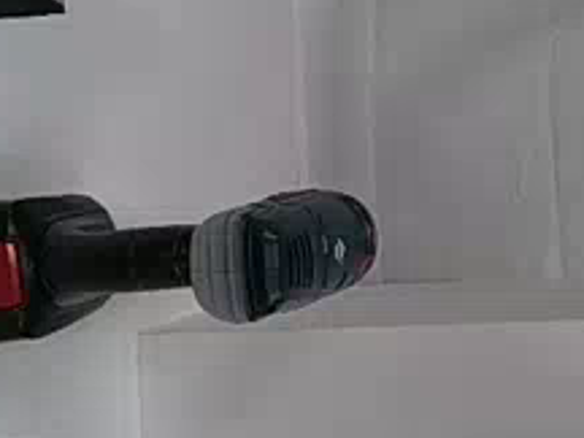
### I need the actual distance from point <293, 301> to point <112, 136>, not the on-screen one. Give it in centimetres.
About 23.9 centimetres, straight-line.

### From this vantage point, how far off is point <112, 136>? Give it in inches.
Around 16.0 inches.

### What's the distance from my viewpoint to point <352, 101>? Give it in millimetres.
That's 955 millimetres.

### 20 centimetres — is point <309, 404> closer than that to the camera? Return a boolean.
false

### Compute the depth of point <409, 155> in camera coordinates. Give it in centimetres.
It's 93.3 centimetres away.

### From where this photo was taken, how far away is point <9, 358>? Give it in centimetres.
Looks like 29.7 centimetres.

